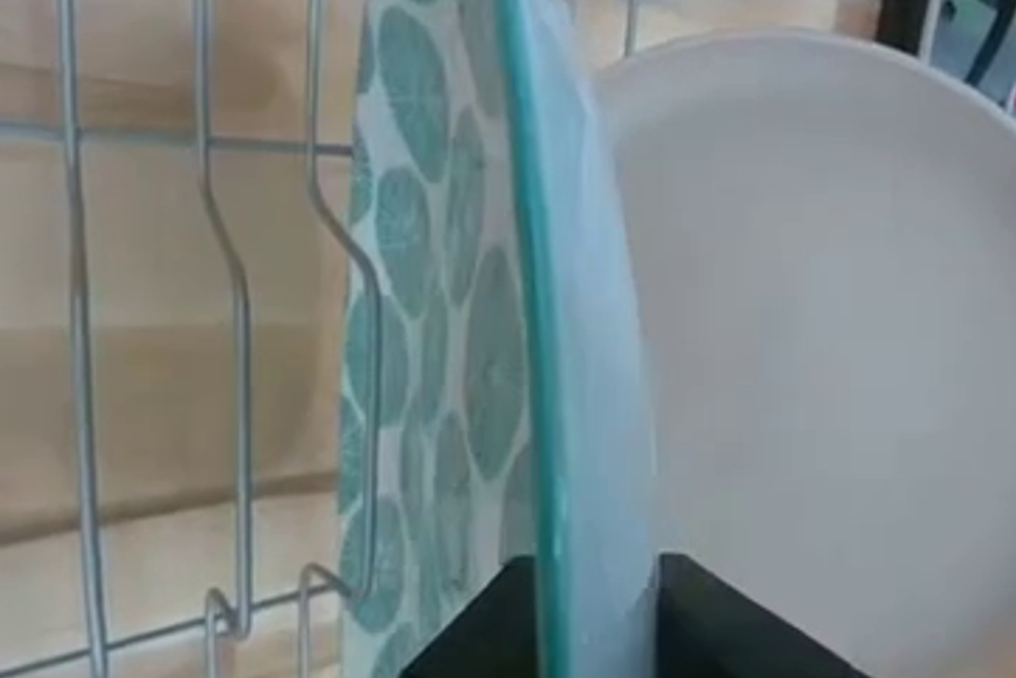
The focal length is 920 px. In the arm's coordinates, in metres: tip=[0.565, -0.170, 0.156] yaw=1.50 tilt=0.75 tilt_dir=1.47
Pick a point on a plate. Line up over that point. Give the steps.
Plate: at (907, 409)
Spot straight below the gripper: (116, 326)
Gap right in the picture ≈ 0.134 m
Gap up in the picture ≈ -0.019 m
Picture right, in the arm's axes = (cos(yaw), sin(yaw)) = (cos(1.50), sin(1.50)) = (0.071, 0.997)
Picture up, in the arm's axes = (-sin(yaw), cos(yaw)) = (-0.997, 0.071)
Move = gap right · picture right + gap up · picture up = 0.134 · (0.071, 0.997) + (-0.019) · (-0.997, 0.071) = (0.028, 0.132) m
Target = tip + move = (0.565, -0.170) + (0.028, 0.132) = (0.593, -0.038) m
Length of the move = √(0.028² + 0.132²) = 0.135 m
Lined up to begin with (within 0.02 m)? 0.135 ≥ 0.02, so no
